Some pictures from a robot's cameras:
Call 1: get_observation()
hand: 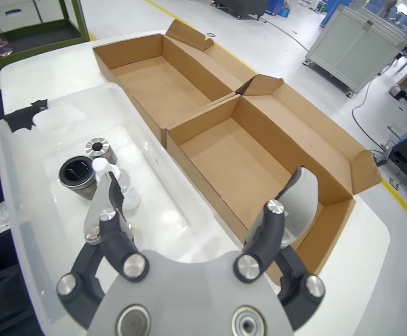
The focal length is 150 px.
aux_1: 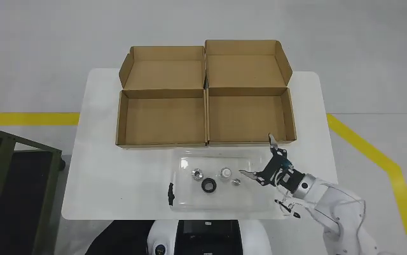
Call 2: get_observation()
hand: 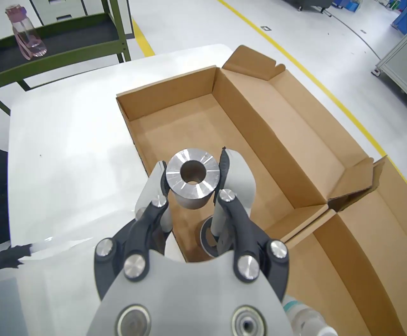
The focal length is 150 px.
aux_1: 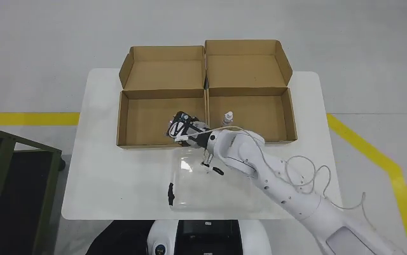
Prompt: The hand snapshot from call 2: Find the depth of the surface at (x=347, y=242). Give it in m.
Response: around 0.20 meters

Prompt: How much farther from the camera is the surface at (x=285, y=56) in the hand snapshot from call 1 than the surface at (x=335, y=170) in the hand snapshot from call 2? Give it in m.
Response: 1.97 meters

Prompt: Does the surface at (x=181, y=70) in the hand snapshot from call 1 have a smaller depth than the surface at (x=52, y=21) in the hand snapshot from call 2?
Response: yes

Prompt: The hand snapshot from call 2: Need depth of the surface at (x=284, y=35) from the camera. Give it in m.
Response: around 1.81 meters

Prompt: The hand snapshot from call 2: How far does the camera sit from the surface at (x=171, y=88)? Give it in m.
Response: around 0.30 meters

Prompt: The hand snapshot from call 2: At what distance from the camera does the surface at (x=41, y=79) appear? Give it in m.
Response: around 1.09 meters

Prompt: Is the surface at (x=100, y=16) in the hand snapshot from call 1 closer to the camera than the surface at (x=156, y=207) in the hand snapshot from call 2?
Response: no

